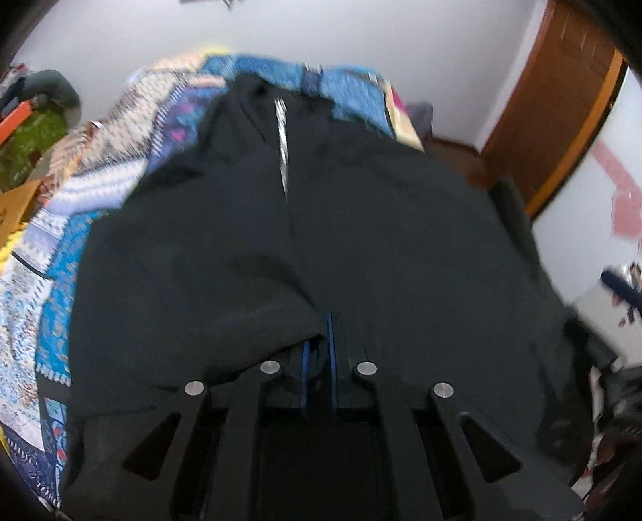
Operator: Which of the point at (x=267, y=70) and the silver zipper seen at (x=283, y=144) is the camera farther from?
Robot: The point at (x=267, y=70)
Operator: In this image, which is closer: the point at (x=506, y=226) or the point at (x=474, y=376)?
Robot: The point at (x=474, y=376)
Operator: Depth estimate for the point at (x=478, y=370), please.
Robot: 0.131m
